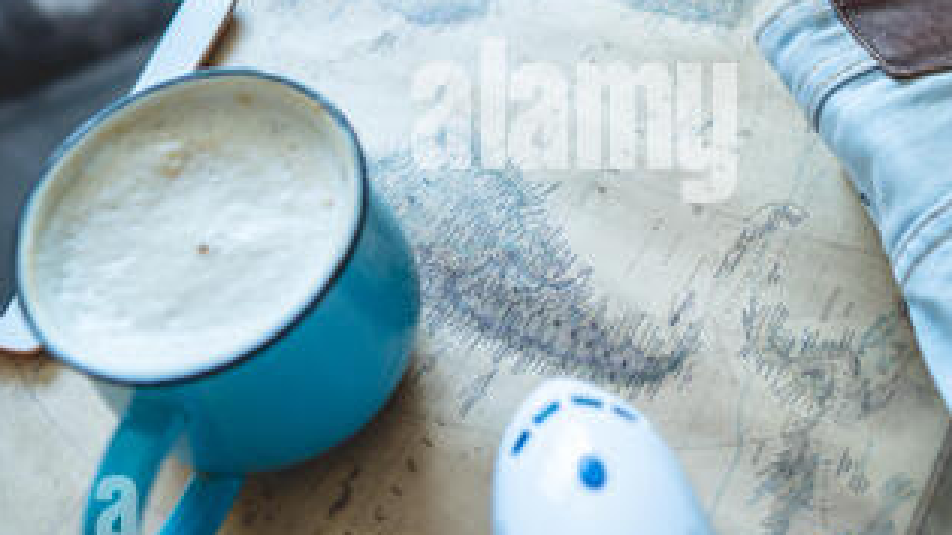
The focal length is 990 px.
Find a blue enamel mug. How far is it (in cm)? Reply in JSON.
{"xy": [246, 379], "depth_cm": 21.0}
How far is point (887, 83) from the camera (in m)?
0.27
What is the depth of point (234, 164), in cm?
23.9
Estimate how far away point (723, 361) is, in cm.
27.3
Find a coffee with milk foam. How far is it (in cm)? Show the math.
Pixel: (191, 228)
Edges: (37, 324), (343, 128)
Apparent size = √((343 − 37)² + (324 − 128)²) = 363 px
Actual size ≈ 8.4 cm
Distance from the camera = focal length × actual size / apparent size = 990 × 8.4 / 363 = 22.9 cm
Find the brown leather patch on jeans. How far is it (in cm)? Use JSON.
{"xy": [950, 16], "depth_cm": 28.7}
